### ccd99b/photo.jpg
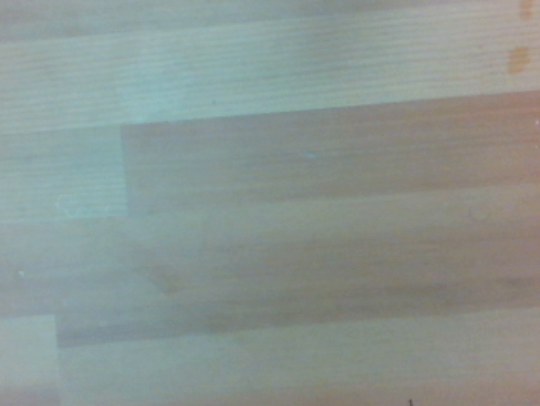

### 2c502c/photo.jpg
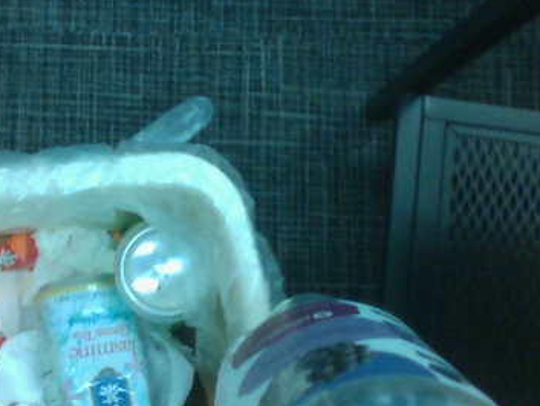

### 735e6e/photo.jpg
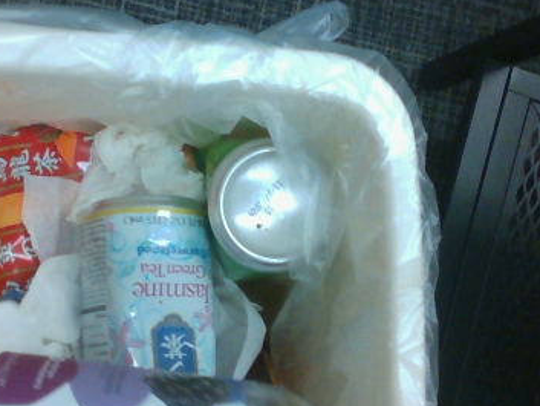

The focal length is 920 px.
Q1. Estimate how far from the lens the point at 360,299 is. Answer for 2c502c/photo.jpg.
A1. ~88.4 centimetres

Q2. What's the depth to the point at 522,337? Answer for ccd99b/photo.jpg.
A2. ~43.6 centimetres

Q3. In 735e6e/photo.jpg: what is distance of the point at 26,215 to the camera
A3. ~43.8 centimetres

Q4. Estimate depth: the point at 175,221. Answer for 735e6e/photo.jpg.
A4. ~41.4 centimetres

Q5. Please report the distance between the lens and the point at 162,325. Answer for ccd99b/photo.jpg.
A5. ~42.9 centimetres

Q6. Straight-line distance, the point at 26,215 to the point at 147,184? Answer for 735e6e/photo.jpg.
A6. ~6.0 centimetres

